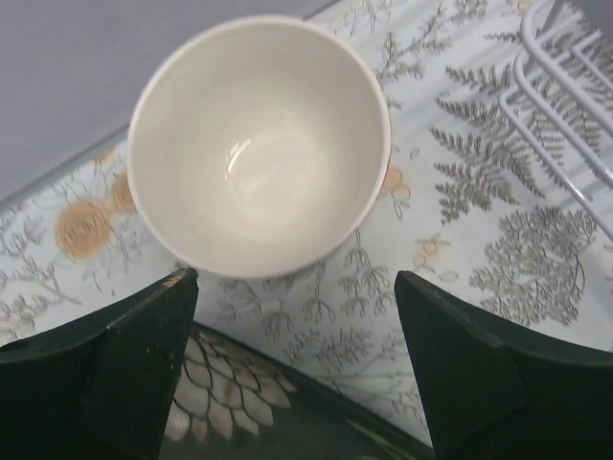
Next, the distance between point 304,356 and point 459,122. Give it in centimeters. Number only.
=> 15.4
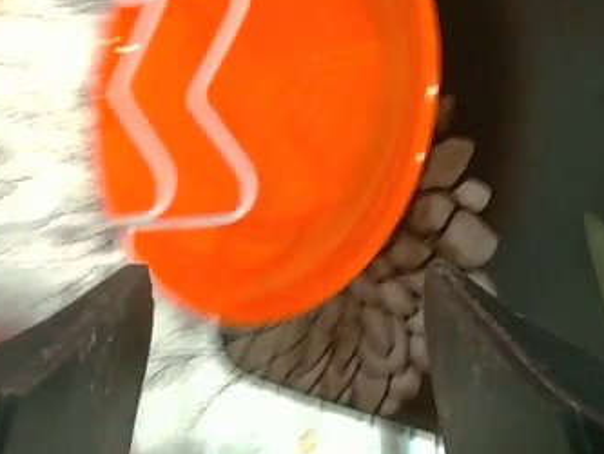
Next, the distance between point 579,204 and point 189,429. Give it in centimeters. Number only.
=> 19.3
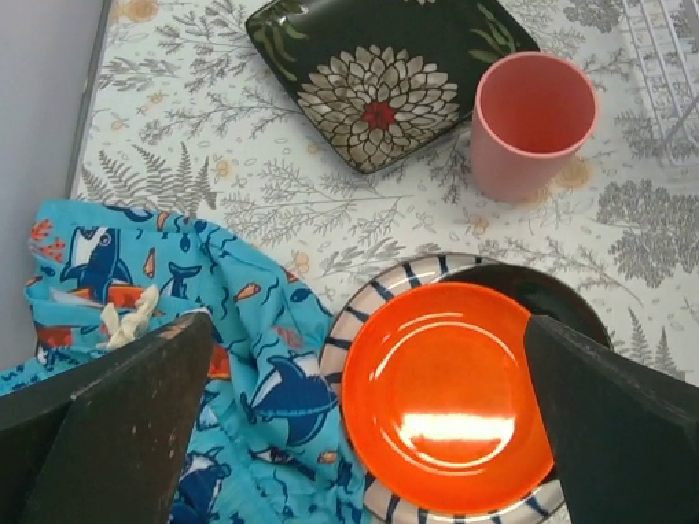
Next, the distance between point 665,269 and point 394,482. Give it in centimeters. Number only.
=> 26.6
